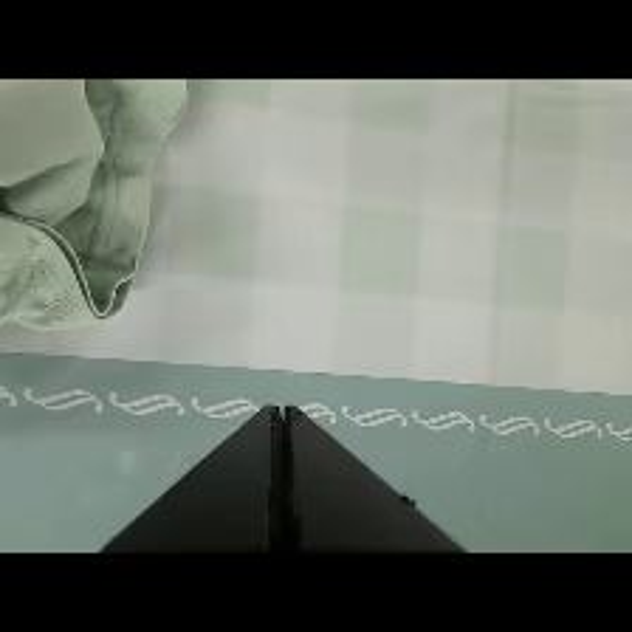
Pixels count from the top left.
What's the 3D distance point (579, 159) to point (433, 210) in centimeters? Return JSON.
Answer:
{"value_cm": 8.4}
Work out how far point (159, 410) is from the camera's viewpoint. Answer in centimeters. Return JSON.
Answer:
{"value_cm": 29.6}
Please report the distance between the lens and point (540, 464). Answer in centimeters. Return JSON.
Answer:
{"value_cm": 33.4}
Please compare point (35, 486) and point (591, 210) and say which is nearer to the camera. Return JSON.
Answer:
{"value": "point (35, 486)"}
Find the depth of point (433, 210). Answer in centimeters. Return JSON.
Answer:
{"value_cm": 32.4}
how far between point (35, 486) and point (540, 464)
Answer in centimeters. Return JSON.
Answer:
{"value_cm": 23.5}
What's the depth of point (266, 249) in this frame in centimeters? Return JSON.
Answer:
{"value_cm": 30.7}
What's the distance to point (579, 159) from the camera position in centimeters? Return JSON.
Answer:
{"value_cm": 34.1}
